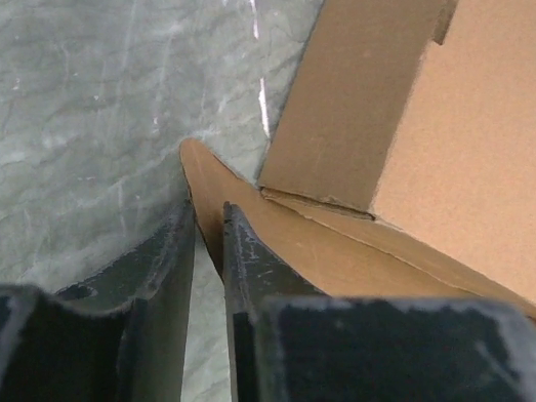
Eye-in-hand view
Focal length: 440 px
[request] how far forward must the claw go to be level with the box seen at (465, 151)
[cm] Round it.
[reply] approximately 2 cm
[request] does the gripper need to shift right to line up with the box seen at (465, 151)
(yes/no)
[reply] yes
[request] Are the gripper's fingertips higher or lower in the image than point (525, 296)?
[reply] higher
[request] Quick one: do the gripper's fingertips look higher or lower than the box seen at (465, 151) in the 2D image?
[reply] lower
